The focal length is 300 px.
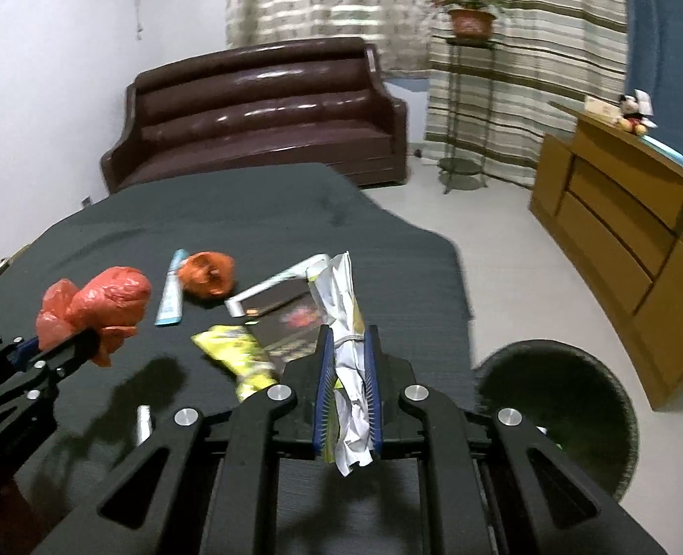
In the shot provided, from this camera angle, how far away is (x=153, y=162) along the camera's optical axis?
152.7cm

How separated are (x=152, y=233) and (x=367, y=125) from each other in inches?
65.03

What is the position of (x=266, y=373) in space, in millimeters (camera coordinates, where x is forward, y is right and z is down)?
(167, -44, 56)

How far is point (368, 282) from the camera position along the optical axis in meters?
0.252

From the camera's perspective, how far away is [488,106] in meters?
1.450

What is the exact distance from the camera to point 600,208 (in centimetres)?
82.5

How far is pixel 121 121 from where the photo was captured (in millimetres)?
1495

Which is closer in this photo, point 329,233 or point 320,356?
point 320,356

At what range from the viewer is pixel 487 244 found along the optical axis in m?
1.248

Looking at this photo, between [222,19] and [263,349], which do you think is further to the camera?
[222,19]

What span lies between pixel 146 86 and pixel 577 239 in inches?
105.67

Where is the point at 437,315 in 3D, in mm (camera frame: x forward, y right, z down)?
(219, 72, 29)

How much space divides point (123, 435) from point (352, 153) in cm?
164.6

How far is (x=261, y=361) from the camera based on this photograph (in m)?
0.177

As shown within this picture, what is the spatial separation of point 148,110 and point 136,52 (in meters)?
0.617

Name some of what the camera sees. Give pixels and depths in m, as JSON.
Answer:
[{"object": "white tube", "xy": [170, 294], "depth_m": 0.241}, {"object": "dark round bin", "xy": [560, 400], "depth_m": 0.295}, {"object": "yellow wrapper", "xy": [237, 351], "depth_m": 0.185}, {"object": "dark packet", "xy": [291, 317], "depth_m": 0.201}]

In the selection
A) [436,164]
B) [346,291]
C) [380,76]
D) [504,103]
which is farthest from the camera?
[436,164]

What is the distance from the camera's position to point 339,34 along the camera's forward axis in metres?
1.595
